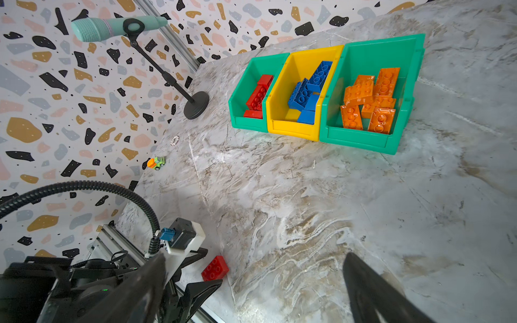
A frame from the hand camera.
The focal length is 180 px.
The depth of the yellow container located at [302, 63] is 427mm.
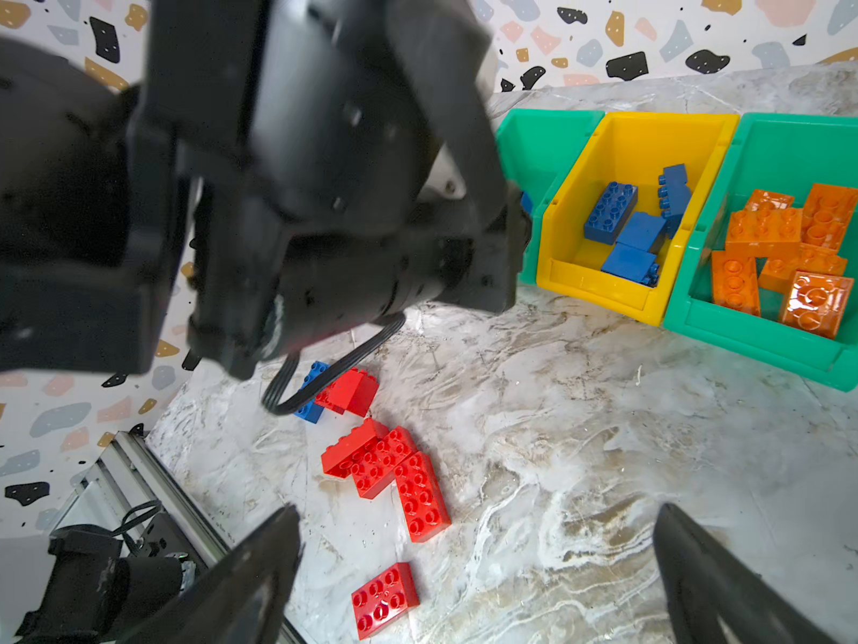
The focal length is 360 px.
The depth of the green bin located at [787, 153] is 303mm.
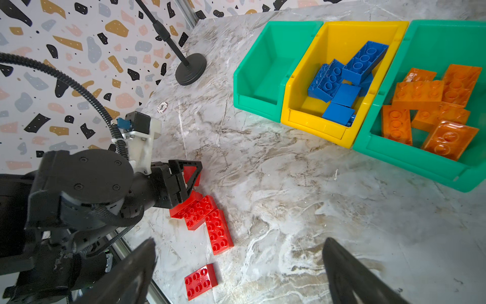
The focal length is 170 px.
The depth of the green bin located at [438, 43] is 235mm.
